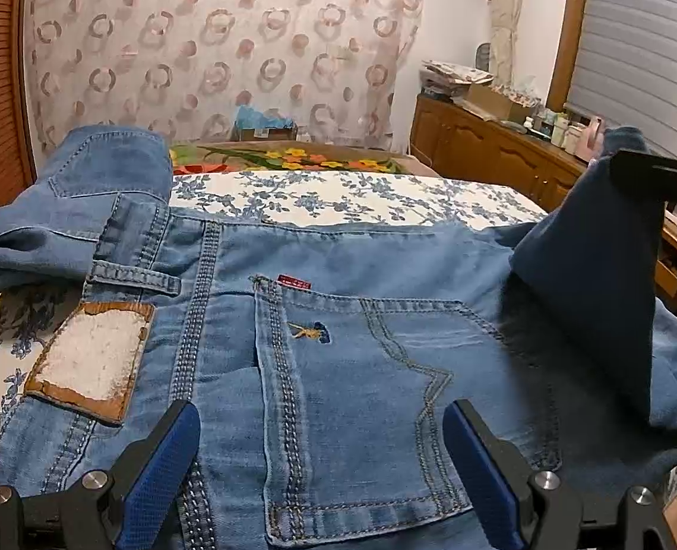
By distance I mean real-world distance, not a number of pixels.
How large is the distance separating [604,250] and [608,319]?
41 mm

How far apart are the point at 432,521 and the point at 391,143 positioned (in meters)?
2.316

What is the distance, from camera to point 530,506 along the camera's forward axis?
61mm

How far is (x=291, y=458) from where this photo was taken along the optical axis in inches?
4.76

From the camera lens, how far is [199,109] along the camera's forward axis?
5.804 feet

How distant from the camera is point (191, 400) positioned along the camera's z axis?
135 millimetres

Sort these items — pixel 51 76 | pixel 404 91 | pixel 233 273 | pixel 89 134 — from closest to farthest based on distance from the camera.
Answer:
pixel 233 273 < pixel 89 134 < pixel 51 76 < pixel 404 91

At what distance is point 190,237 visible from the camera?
213 millimetres

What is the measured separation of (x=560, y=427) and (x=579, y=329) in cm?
7.1

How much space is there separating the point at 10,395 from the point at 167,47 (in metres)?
1.974

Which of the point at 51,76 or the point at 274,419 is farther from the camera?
the point at 51,76

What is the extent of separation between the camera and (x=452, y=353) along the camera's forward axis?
19.5cm

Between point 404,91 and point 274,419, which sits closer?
point 274,419

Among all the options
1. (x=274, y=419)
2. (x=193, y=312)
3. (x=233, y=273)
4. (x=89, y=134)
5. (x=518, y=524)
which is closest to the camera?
(x=518, y=524)

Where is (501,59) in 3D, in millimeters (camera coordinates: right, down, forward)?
(959, -1287, 1743)

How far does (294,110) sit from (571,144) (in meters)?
1.484

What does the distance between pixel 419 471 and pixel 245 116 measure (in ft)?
6.699

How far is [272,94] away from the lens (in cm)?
186.9

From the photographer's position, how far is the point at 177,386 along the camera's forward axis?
0.460 feet

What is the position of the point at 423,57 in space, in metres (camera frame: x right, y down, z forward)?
(0.538, -1.365, 1.969)

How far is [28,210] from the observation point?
0.193 meters

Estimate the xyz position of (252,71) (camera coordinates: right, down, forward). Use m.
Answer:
(-0.450, -1.120, 1.753)
